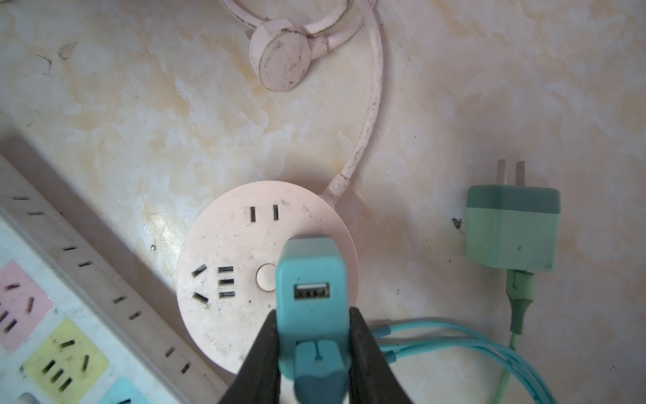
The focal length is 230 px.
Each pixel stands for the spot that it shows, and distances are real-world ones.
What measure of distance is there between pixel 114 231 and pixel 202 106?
0.099m

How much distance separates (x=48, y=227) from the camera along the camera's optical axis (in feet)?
0.446

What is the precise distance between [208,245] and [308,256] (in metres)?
0.071

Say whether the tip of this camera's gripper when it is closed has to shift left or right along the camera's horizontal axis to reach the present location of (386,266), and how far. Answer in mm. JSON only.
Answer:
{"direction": "right", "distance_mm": 51}

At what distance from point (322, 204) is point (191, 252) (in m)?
0.076

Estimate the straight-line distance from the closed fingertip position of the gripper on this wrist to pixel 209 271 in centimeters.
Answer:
6.4

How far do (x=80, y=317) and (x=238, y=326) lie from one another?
0.276 ft

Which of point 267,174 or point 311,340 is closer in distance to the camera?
point 311,340

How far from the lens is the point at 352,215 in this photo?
15.5 cm

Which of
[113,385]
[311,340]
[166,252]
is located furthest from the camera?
[166,252]

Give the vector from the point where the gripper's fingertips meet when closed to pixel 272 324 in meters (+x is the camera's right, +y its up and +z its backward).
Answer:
(-0.014, 0.006, 0.012)

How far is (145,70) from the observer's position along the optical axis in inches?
6.24

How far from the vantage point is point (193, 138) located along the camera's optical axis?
0.156 m

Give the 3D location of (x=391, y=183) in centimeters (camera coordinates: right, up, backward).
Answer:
(5.4, 0.6, -15.6)

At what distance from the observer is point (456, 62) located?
0.528 feet

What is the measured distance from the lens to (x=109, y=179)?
0.155 metres

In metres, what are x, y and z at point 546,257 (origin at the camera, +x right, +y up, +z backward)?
(0.133, -0.035, -0.129)

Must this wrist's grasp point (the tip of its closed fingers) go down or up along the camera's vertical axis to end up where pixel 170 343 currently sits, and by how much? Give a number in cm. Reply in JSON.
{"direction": "down", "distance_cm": 3.6}

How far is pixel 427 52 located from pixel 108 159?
0.233 m

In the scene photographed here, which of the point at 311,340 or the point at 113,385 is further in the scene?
the point at 113,385

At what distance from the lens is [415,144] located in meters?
0.158

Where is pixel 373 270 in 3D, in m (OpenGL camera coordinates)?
(0.041, -0.050, -0.153)

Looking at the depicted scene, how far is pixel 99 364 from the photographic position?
12.0 centimetres

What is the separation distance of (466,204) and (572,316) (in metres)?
0.099

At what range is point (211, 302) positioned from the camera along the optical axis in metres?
0.123

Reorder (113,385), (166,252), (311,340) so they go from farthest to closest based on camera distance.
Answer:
(166,252), (113,385), (311,340)
